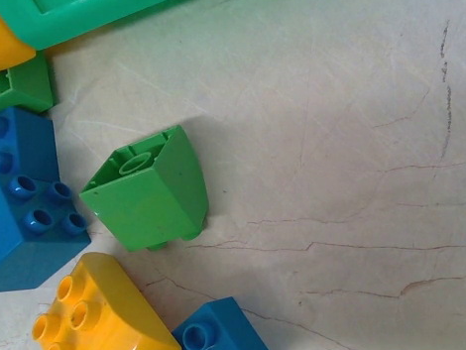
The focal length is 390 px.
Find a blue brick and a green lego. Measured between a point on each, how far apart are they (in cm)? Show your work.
Blue brick: at (14, 138), depth ≈ 16.0 cm
Green lego: at (147, 192), depth ≈ 12.8 cm
Difference in the image plane ≈ 7.2 cm
Depth difference = 16.0 - 12.8 = 3.2 cm
Total distance = sqrt(difference in the image plane^2 + depth difference^2) = sqrt(7.2^2 + 3.2^2) = 7.9 cm
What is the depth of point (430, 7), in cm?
13.0
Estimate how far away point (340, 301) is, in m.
0.133
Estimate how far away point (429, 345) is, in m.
0.124
